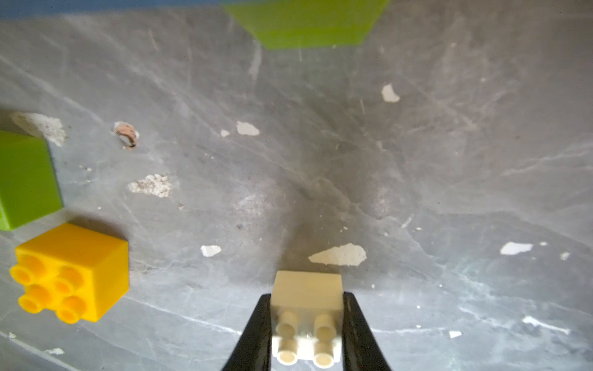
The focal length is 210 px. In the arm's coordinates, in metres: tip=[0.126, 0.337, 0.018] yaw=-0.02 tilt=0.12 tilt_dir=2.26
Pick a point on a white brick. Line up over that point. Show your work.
White brick: at (306, 287)
Where the gripper would land: (304, 305)
Gap right in the picture ≈ 0.001 m
Gap up in the picture ≈ 0.009 m
Picture right, in the arm's axes = (cos(yaw), sin(yaw)) = (cos(-0.02), sin(-0.02)) = (1.000, -0.020)
Picture up, in the arm's axes = (-sin(yaw), cos(yaw)) = (0.020, 1.000)
Move = gap right · picture right + gap up · picture up = 0.001 · (1.000, -0.020) + 0.009 · (0.020, 1.000) = (0.001, 0.009) m
Goal = tip + move = (0.126, 0.337) + (0.001, 0.009) = (0.127, 0.346) m
Length of the move = √(0.001² + 0.009²) = 0.009 m
Already lined up (within 0.02 m)? 0.009 < 0.02, so yes
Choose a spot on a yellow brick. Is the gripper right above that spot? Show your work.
Yellow brick: at (72, 273)
Where the gripper would land: (304, 305)
Gap right in the picture ≈ -0.098 m
Gap up in the picture ≈ 0.017 m
Picture right, in the arm's axes = (cos(yaw), sin(yaw)) = (cos(-0.02), sin(-0.02)) = (1.000, -0.020)
Picture up, in the arm's axes = (-sin(yaw), cos(yaw)) = (0.020, 1.000)
Move = gap right · picture right + gap up · picture up = -0.098 · (1.000, -0.020) + 0.017 · (0.020, 1.000) = (-0.098, 0.019) m
Goal = tip + move = (0.126, 0.337) + (-0.098, 0.019) = (0.028, 0.356) m
Length of the move = √((-0.098)² + 0.019²) = 0.100 m
Lined up (within 0.02 m)? 0.100 ≥ 0.02, so no
